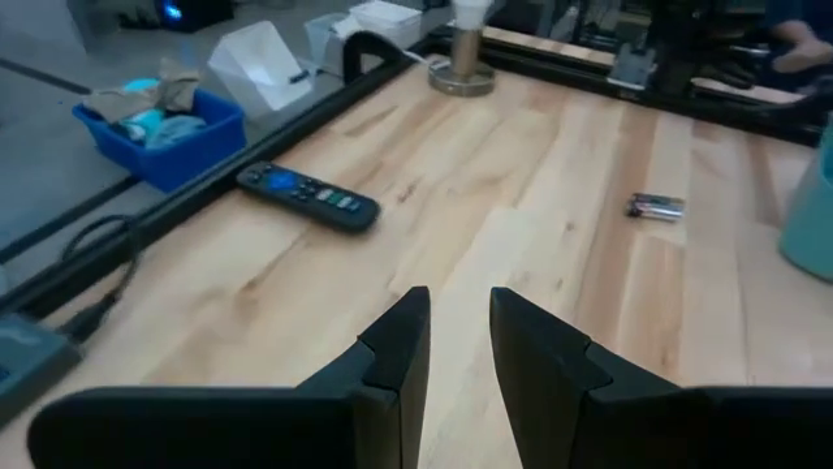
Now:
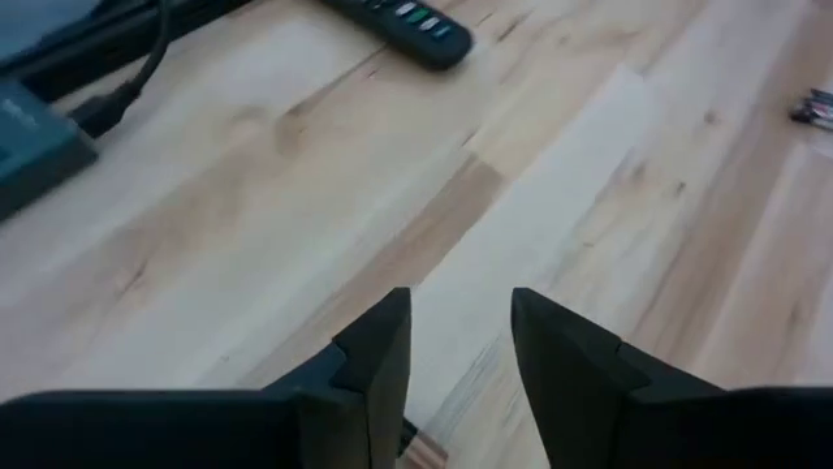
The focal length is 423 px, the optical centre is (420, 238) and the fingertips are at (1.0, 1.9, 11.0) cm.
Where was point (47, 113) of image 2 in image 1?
[41, 332]
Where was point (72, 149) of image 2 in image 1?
[62, 357]
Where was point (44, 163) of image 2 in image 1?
[39, 374]
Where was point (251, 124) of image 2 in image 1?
[214, 303]
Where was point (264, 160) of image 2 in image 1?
[227, 331]
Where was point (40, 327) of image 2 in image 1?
out of view
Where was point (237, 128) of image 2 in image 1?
[203, 308]
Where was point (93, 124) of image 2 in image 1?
[80, 332]
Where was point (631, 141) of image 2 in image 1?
[516, 257]
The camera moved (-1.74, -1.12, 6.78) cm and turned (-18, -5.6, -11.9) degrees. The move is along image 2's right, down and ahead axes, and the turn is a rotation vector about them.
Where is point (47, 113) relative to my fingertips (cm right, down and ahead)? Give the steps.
Same point in image 1: (41, 332)
Lens distortion: small
With the camera's turn undone = (41, 332) rotated by (18, 5.6, 11.9) degrees = (110, 126)
Parallax in x = 110 - 47 = 63 px
Pixels from centre = 110 - 420 = -310 px
Depth = (focal length · move right - pixels from centre · move ahead) / parallax = (423 · (-1.74) - (-310) · 6.78) / 63 = (-736.02 - (-2101.8)) / 63 = 1365.78 / 63 = 21.7 cm
Right of the camera ≈ -19.4 cm
Down from the camera ≈ -6.5 cm
Offset = (right, down, depth) - fingertips = (-19.4, -6.5, 21.7) - (1.0, 1.9, 11.0) = (-20.4, -8.4, 10.7) cm
Between the fingers? no
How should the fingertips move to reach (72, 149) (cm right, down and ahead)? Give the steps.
Same point in image 1: (62, 357)
Lens distortion: small
With the camera's turn undone = (62, 357) rotated by (18, 5.6, 11.9) degrees = (129, 153)
Parallax in x = 129 - 72 = 57 px
Pixels from centre = 129 - 420 = -291 px
Depth = (focal length · move right - pixels from centre · move ahead) / parallax = (423 · (-1.74) - (-291) · 6.78) / 57 = (-736.02 - (-1972.98)) / 57 = 1236.96 / 57 = 21.7 cm
Right of the camera ≈ -18.2 cm
Down from the camera ≈ -4.6 cm
Offset = (right, down, depth) - fingertips = (-18.2, -4.6, 21.7) - (1.0, 1.9, 11.0) = (-19.2, -6.5, 10.7) cm
Between the fingers? no
